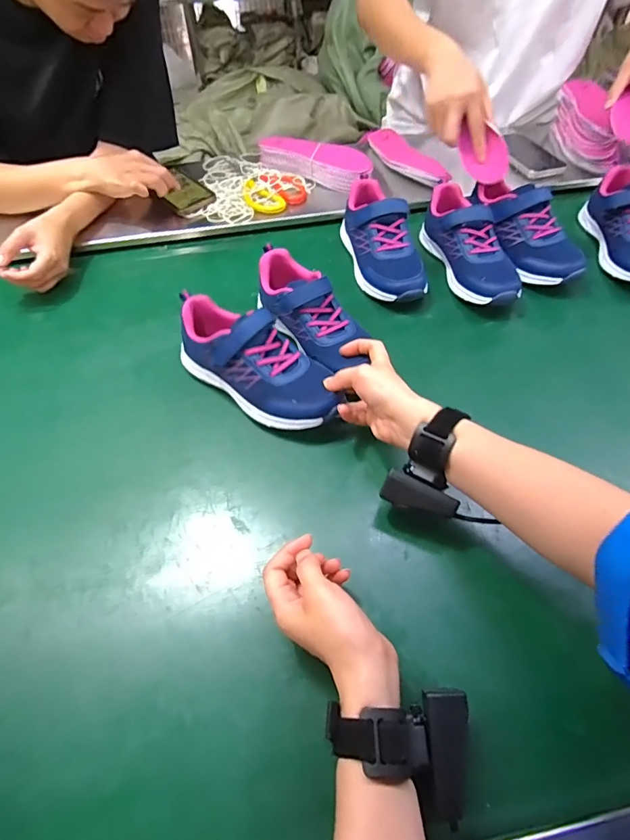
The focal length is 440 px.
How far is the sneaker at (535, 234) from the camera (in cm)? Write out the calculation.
Opposite edges: (501, 182), (565, 282)
Physical size across the line of sight ≈ 17.3 cm
Size in the image = √((565 - 501)² + (282 - 182)²) = 119 px
Distance from the camera = focal length × physical size / size in the image = 440 × 17.3 / 119 = 64.0 cm
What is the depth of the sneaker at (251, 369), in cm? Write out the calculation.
Opposite edges: (180, 298), (336, 412)
Physical size across the line of sight ≈ 22.1 cm
Size in the image = √((336 - 180)² + (412 - 298)²) = 193 px
Distance from the camera = focal length × physical size / size in the image = 440 × 22.1 / 193 = 50.4 cm
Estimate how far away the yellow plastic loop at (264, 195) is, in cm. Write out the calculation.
Opposite edges: (245, 181), (282, 213)
Physical size across the line of sight ≈ 8.3 cm
Size in the image = √((282 - 245)² + (213 - 181)²) = 49 px
Distance from the camera = focal length × physical size / size in the image = 440 × 8.3 / 49 = 74.5 cm
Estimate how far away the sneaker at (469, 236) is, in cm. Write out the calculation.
Opposite edges: (439, 184), (500, 304)
Physical size across the line of sight ≈ 19.3 cm
Size in the image = √((500 - 439)² + (304 - 184)²) = 135 px
Distance from the camera = focal length × physical size / size in the image = 440 × 19.3 / 135 = 62.9 cm
